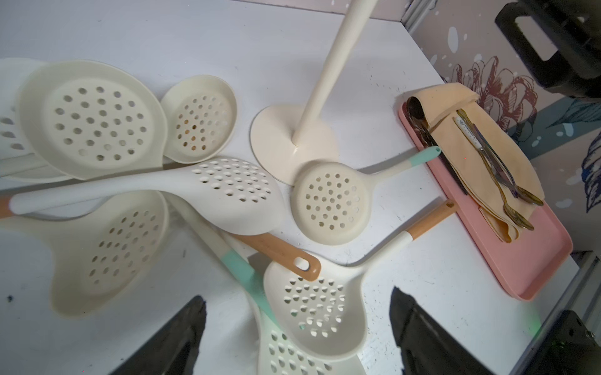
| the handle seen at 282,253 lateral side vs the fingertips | Left |
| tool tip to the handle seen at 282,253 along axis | 9 cm |
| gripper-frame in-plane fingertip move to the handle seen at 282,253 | Left by 2 cm, down by 6 cm |
